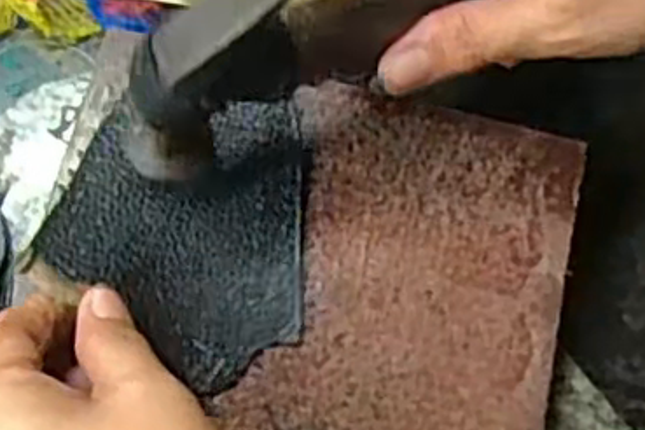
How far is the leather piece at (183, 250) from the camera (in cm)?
37.7
